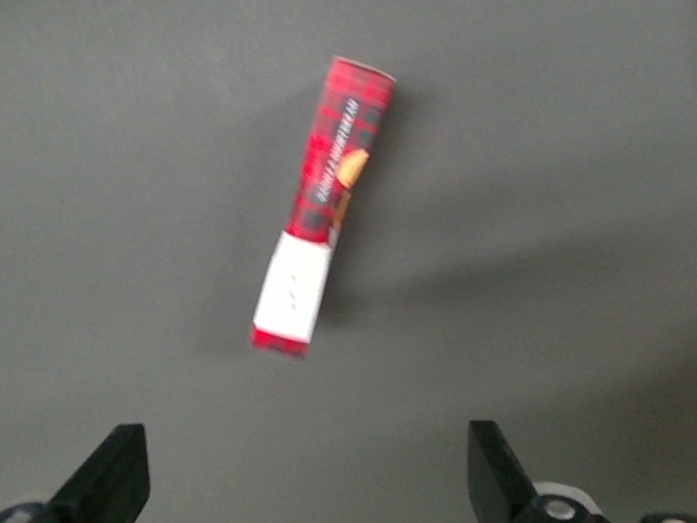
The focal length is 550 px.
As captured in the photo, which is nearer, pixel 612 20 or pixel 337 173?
pixel 337 173

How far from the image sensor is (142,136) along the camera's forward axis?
45.2 cm

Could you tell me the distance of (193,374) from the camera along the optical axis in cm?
51.3

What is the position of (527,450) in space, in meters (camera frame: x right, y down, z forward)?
(0.173, 0.182, 0.535)

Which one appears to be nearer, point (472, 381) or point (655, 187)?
point (655, 187)

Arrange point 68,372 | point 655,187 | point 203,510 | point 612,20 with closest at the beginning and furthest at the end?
point 612,20, point 655,187, point 68,372, point 203,510

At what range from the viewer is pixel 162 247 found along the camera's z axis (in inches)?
18.85

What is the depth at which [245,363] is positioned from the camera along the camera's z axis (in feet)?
1.672

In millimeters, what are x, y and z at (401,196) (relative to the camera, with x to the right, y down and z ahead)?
(45, -55, 466)

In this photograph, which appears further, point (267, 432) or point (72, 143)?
point (267, 432)

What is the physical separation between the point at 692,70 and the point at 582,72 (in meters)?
0.087

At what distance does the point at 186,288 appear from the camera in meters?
0.489

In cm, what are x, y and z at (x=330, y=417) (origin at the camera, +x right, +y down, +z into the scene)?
(-1.7, 14.8, 52.5)

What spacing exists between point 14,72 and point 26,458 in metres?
0.364

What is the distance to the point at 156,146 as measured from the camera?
1.491 ft

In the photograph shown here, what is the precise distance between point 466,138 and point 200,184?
0.227 meters

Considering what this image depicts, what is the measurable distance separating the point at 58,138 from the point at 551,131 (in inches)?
16.12

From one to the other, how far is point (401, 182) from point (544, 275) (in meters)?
0.152

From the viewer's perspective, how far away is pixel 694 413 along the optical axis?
0.524 m

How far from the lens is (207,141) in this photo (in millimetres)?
453

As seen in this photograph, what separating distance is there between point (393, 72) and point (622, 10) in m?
0.185

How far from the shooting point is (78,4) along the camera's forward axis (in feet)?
1.390

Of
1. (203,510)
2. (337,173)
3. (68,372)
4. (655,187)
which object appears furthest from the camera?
(203,510)
